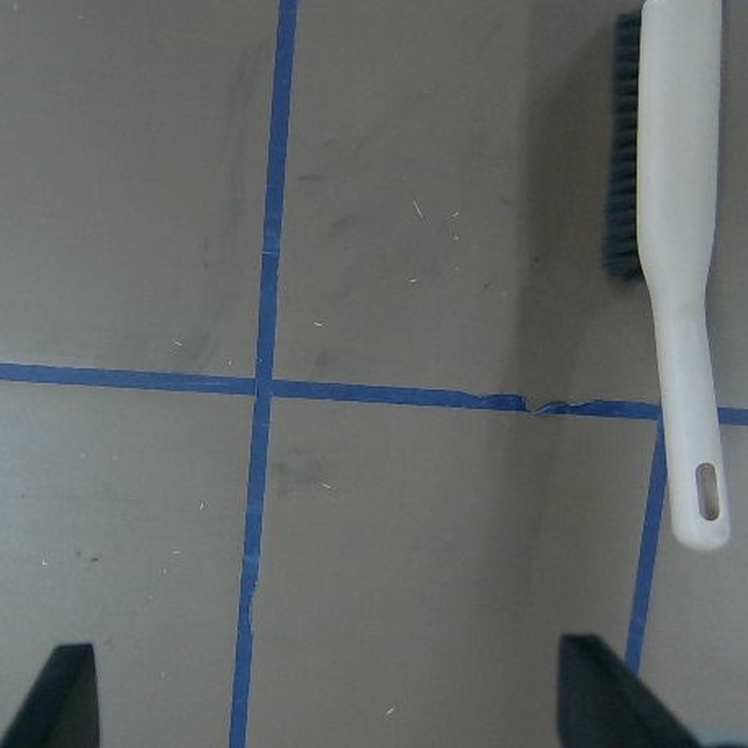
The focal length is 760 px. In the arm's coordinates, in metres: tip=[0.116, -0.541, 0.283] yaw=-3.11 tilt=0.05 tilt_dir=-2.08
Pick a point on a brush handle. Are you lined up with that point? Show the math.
Brush handle: at (678, 107)
Going straight down, the gripper lands at: (278, 453)
Gap right in the picture ~ 0.198 m
Gap up in the picture ~ 0.177 m
Picture right, in the arm's axes = (cos(yaw), sin(yaw)) = (cos(-3.11), sin(-3.11)) = (-1.000, -0.032)
Picture up, in the arm's axes = (-sin(yaw), cos(yaw)) = (0.032, -1.000)
Move = gap right * picture right + gap up * picture up = 0.198 * (-1.000, -0.032) + 0.177 * (0.032, -1.000) = (-0.192, -0.183) m
New position = tip + move = (0.116, -0.541) + (-0.192, -0.183) = (-0.076, -0.724) m
Length of the move = sqrt((-0.192)**2 + (-0.183)**2) = 0.265 m
Lined up (within 0.02 m)? 0.265 >= 0.02, so no
